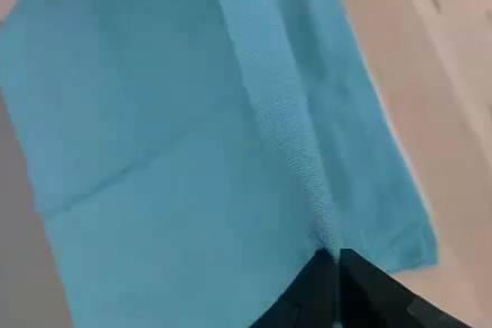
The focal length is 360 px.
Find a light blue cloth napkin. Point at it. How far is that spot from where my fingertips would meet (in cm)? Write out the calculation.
Where the fingertips would meet: pixel (332, 262), depth ≈ 10.9 cm
Light blue cloth napkin: pixel (214, 162), depth ≈ 22.5 cm
Ahead = object depth - fingertip depth = 22.5 - 10.9 = 11.6 cm
Right of the fingertips ≈ -6.2 cm
Down from the fingertips ≈ -4.2 cm
Distance = sqrt(ahead^2 + right^2 + down^2) = sqrt(11.6^2 + (-6.2)^2 + (-4.2)^2) = 13.8 cm
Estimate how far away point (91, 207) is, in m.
0.232
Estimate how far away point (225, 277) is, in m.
0.224
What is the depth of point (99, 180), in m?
0.232
